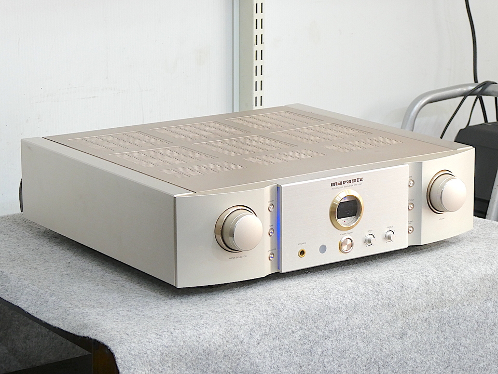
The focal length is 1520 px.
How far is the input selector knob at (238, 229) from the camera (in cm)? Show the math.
Edges: (214, 229), (262, 229)
True size ≈ 5.3 cm
Size in pixels = 262 - 214 = 48 px
Distance = focal length * true size / size in pixels = 1520 * 5.3 / 48 = 167.8 cm
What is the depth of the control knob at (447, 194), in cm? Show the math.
Edges: (442, 171), (442, 212)
True size ≈ 5.0 cm
Size in pixels = 212 - 171 = 41 px
Distance = focal length * true size / size in pixels = 1520 * 5.0 / 41 = 185.4 cm
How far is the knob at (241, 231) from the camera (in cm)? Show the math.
Edges: (214, 228), (262, 228)
True size ≈ 5.3 cm
Size in pixels = 262 - 214 = 48 px
Distance = focal length * true size / size in pixels = 1520 * 5.3 / 48 = 167.8 cm
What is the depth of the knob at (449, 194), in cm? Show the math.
Edges: (442, 171), (442, 212)
True size ≈ 5.0 cm
Size in pixels = 212 - 171 = 41 px
Distance = focal length * true size / size in pixels = 1520 * 5.0 / 41 = 185.4 cm
